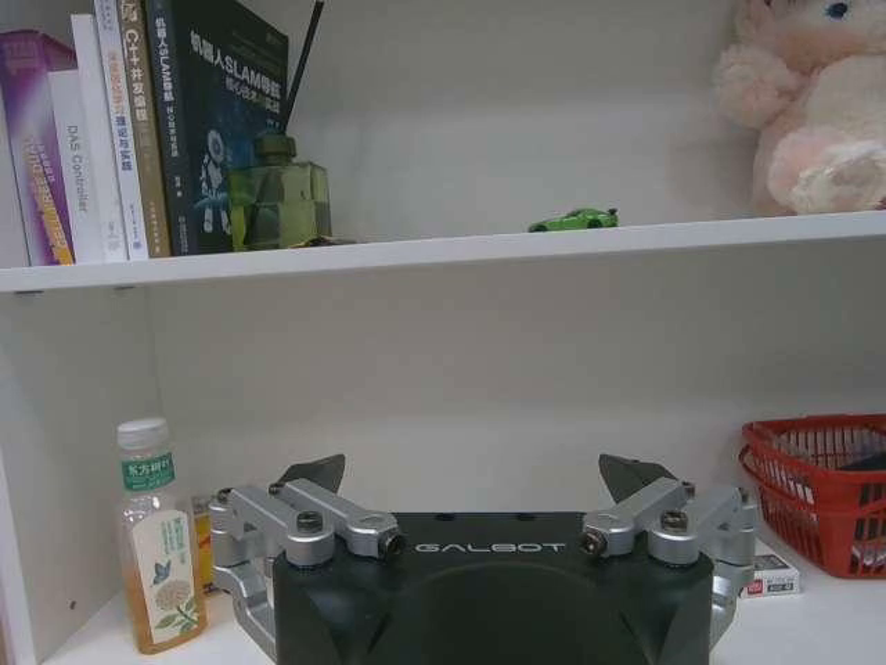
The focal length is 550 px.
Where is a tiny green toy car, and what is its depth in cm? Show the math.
Position in the image: (586, 218)
Edges: (539, 222), (618, 216)
Apparent size = √((618 - 539)² + (222 - 216)²) = 79 px
Actual size ≈ 7.1 cm
Depth = focal length · actual size / apparent size = 550 · 7.1 / 79 = 49.4 cm
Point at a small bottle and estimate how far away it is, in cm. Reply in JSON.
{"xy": [158, 543], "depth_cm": 47.4}
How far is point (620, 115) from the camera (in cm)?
63.1
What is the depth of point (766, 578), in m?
0.507
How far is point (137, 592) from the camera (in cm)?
47.3
